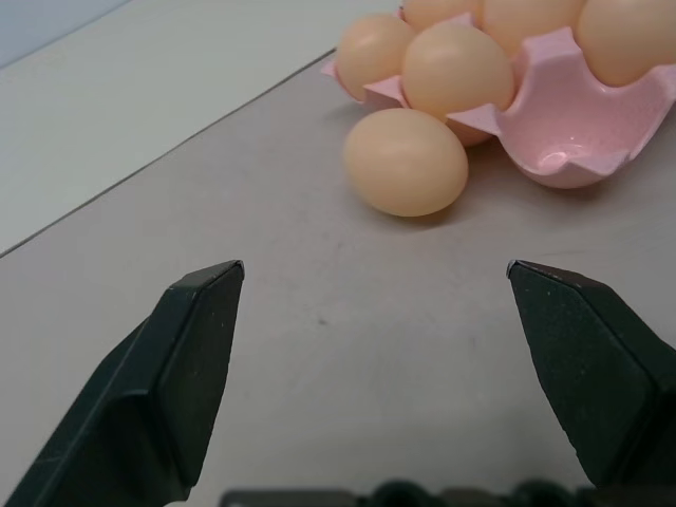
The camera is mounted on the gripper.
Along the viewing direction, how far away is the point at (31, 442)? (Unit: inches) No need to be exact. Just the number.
6
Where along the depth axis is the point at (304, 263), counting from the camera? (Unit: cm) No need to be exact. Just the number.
16
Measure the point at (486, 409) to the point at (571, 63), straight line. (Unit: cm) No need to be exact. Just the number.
12
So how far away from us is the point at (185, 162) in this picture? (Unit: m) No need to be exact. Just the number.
0.24
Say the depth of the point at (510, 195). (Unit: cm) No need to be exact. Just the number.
16
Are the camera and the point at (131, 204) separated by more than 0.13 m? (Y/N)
Y
